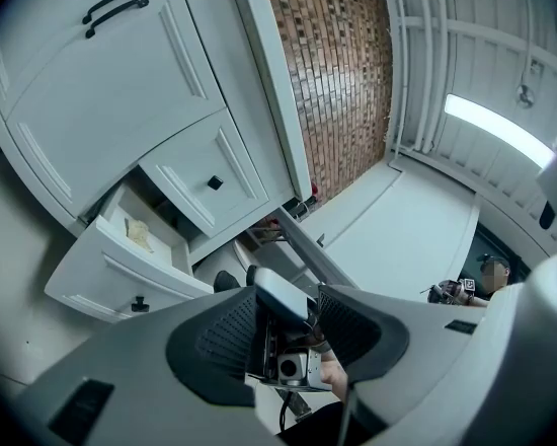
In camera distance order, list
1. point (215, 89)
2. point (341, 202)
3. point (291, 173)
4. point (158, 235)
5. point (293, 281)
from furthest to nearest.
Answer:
point (341, 202) → point (293, 281) → point (291, 173) → point (158, 235) → point (215, 89)

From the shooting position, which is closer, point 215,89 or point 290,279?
point 215,89

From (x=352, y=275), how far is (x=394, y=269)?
1.345 ft

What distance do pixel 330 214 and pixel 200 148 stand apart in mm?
1584

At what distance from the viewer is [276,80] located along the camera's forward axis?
24.3 centimetres

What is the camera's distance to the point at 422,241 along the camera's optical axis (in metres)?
1.195

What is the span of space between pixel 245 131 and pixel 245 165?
86mm

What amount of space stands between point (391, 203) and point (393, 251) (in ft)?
2.030

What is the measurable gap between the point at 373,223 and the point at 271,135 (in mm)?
1550

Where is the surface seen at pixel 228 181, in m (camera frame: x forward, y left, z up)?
(0.380, 0.131, 0.105)

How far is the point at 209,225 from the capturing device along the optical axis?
16.65 inches

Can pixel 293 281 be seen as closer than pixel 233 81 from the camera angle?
No

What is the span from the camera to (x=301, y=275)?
50.57 inches

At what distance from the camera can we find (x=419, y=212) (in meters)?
1.345

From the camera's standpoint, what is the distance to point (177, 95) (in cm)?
20.6

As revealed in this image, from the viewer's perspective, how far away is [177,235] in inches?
15.57

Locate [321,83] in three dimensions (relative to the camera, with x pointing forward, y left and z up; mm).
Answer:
(723, -263, 887)

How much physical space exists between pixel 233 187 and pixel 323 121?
0.940 m

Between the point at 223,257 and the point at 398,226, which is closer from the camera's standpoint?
the point at 223,257

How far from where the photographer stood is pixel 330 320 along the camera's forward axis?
0.324 feet

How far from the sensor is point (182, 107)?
22.6cm

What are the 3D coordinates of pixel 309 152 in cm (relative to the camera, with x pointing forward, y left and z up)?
(106.1, -23.0, 53.2)

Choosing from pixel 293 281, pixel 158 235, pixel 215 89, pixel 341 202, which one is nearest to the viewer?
pixel 215 89
